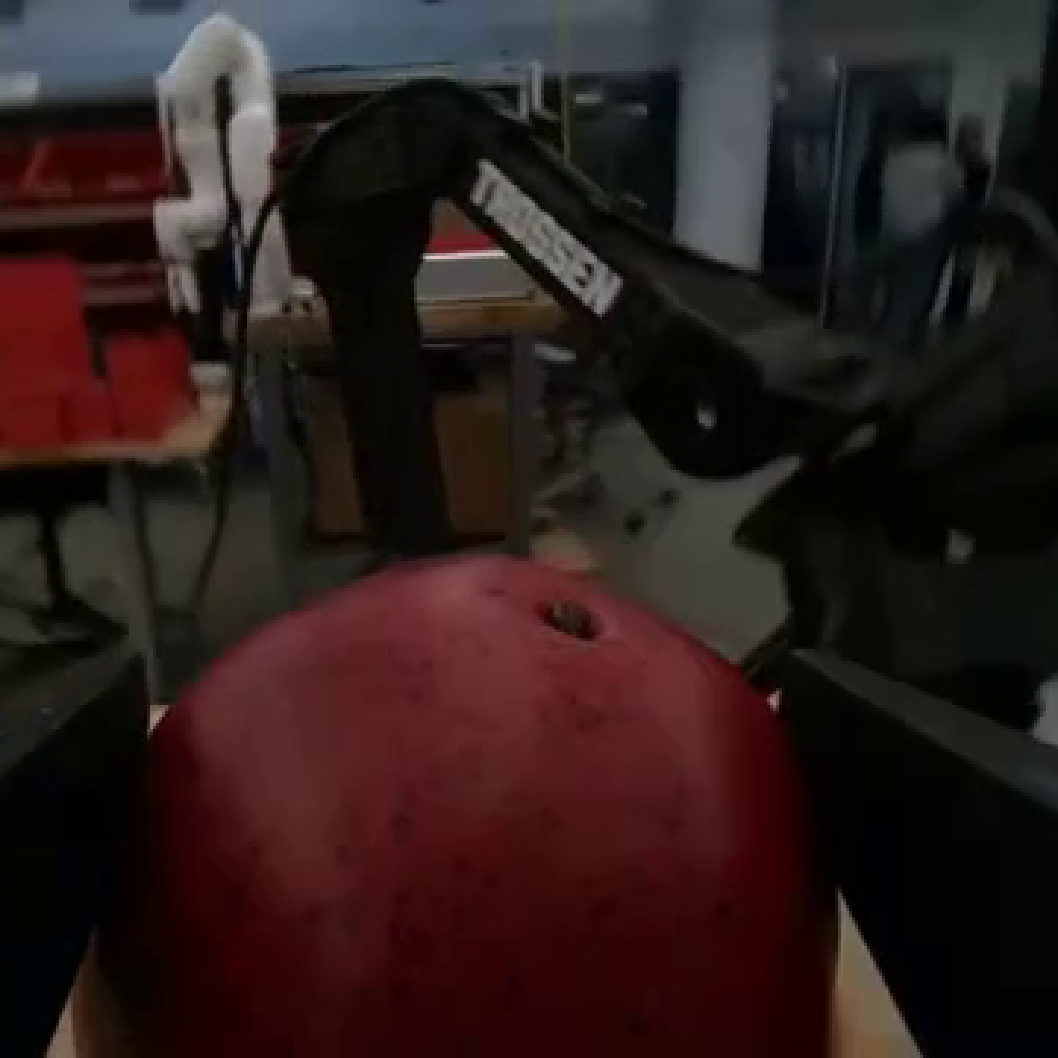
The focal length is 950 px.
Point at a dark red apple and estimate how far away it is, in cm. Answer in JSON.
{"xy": [468, 862], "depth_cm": 7.6}
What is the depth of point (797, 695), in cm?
10.4
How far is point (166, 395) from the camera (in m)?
2.123
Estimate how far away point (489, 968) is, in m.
0.074
